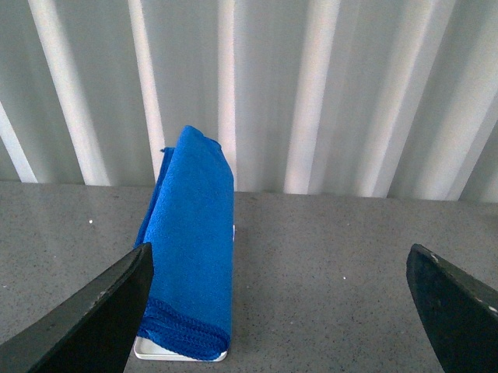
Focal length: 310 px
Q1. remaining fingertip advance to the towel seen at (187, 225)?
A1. Around 183 mm to go.

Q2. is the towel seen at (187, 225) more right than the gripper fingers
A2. No

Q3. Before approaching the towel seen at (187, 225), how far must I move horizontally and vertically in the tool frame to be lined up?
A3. Move the gripper 71 mm left and 122 mm down.

